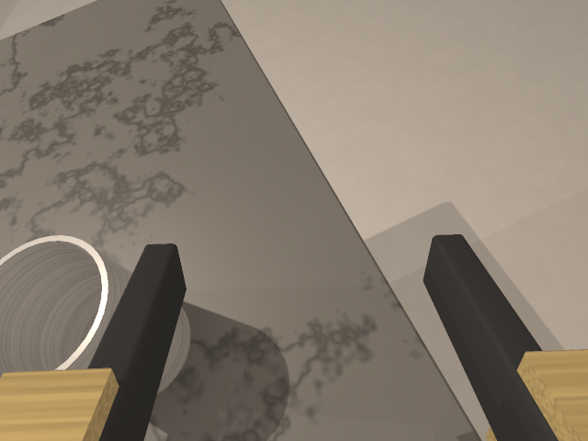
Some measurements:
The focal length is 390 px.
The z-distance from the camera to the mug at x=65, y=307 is 241 mm.
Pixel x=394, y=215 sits 1117 mm from the camera.
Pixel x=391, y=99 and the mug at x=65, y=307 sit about 1255 mm from each other.
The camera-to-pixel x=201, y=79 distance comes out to 376 mm.
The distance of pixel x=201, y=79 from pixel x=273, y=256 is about 202 mm.
